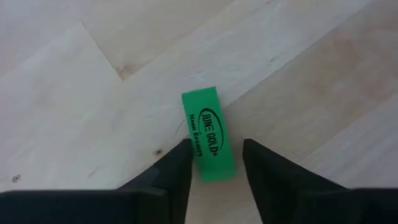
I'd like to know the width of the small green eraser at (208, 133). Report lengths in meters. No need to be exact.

approximately 0.02 m

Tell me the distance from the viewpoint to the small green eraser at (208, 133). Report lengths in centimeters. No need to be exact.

approximately 10 cm

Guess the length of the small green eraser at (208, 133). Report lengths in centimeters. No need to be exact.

approximately 5 cm

